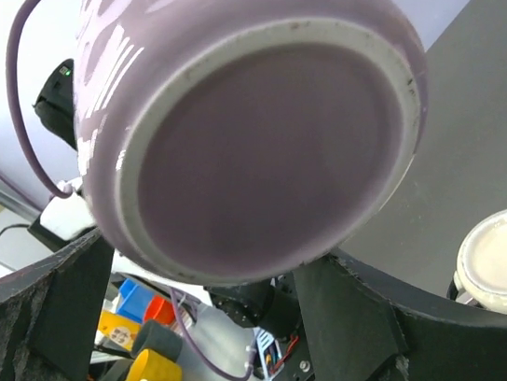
Relative to the hand, does the mauve mug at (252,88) fall on the left or right?
right
Please report the distance between the lens and the mauve mug. [inches] A rough figure will do.
3
